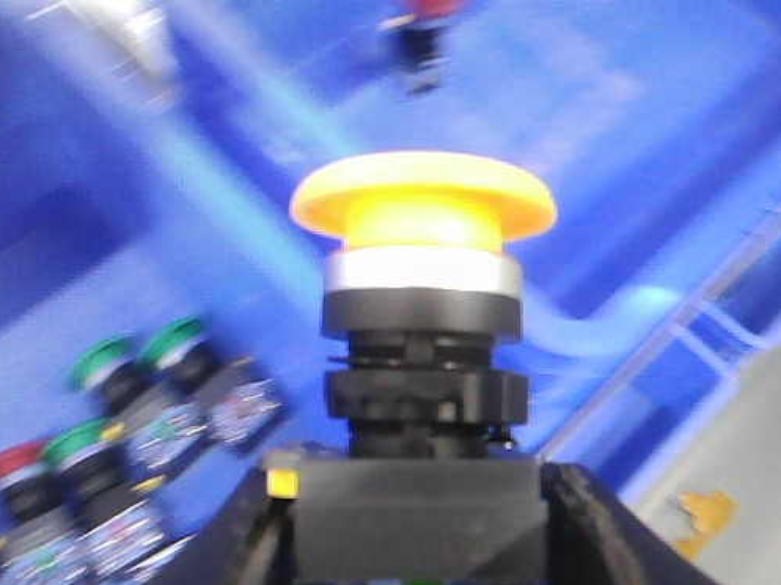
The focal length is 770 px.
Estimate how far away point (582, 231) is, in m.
0.512
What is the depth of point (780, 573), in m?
1.220
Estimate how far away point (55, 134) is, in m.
0.416
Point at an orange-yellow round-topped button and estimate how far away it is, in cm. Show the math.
Location: (384, 197)
Edges: (293, 196), (553, 204)
Span in the image = √((553 − 293)² + (204 − 196)²) = 260 px
Actual span ≈ 3.3 cm
Distance = focal length × actual span ÷ span in the image = 770 × 3.3 ÷ 260 = 9.8 cm
